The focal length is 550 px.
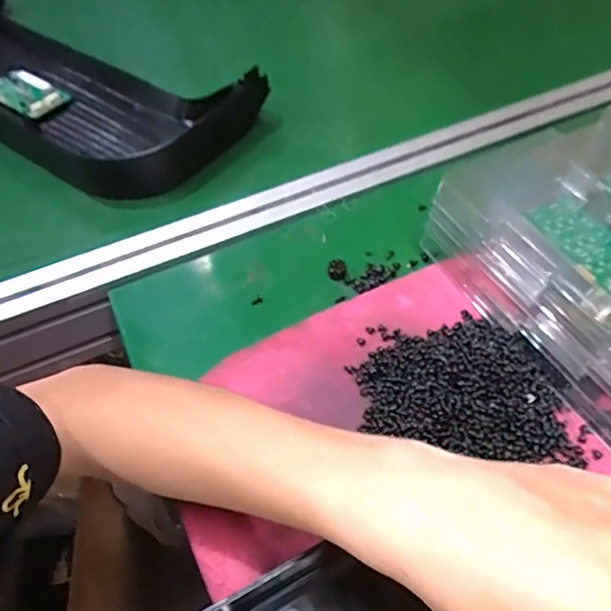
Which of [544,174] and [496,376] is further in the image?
[544,174]

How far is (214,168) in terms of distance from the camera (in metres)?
0.517

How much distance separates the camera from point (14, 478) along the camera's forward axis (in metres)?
0.257

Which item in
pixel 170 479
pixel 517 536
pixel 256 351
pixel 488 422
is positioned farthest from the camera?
pixel 256 351

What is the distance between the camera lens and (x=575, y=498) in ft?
0.679

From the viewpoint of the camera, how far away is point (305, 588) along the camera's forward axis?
0.276 metres

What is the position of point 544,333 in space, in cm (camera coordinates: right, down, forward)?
(14.9, 1.8, 34.6)

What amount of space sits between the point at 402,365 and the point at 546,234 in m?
0.127

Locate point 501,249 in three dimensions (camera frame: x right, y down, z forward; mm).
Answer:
(127, -35, 365)

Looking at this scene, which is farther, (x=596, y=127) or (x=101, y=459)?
(x=596, y=127)

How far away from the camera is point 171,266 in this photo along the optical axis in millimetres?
446

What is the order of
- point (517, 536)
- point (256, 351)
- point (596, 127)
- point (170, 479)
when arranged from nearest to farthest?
point (517, 536) → point (170, 479) → point (256, 351) → point (596, 127)

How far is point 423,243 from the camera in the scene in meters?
0.428

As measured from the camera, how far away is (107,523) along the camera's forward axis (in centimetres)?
94.3

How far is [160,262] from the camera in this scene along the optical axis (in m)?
0.458

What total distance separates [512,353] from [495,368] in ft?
0.065

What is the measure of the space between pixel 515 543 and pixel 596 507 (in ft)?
0.135

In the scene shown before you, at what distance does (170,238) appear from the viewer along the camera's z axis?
18.38 inches

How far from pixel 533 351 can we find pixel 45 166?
1.606 feet

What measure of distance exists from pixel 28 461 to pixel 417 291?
0.273 metres

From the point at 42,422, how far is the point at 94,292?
0.605 ft

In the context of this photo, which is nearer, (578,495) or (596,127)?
(578,495)

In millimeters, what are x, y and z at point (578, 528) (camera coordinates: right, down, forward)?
(98, 80, 193)
